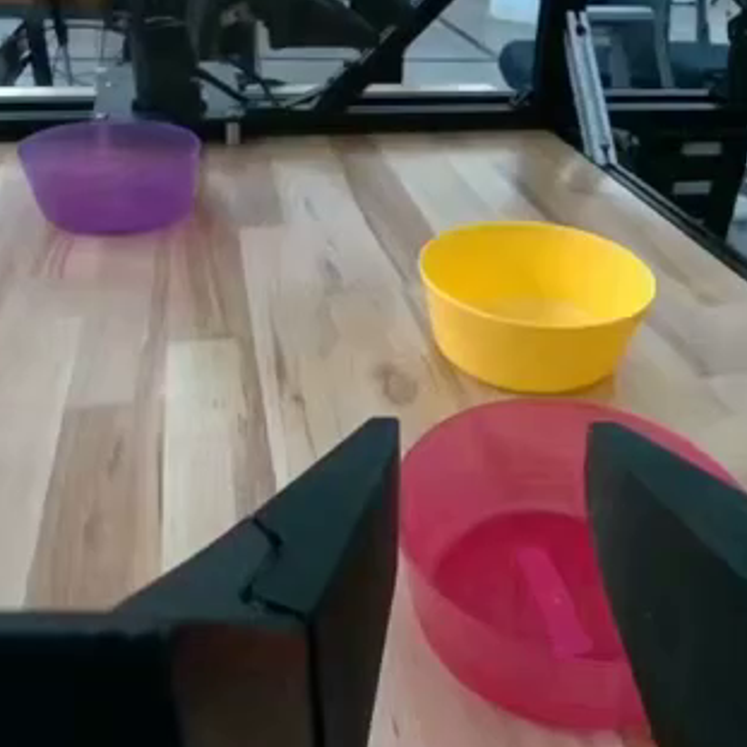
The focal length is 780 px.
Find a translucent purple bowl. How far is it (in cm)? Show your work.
Position in the image: (114, 195)
Endpoints: (27, 177), (195, 177)
Apparent span = 195 - 27 = 168 px
Real span ≈ 10.9 cm
Distance from the camera = focal length × real span / apparent span = 780 × 10.9 / 168 = 50.6 cm
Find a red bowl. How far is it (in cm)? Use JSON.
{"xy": [486, 568], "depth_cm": 29.2}
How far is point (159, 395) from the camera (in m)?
0.374
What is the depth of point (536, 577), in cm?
28.8
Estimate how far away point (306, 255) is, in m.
0.517
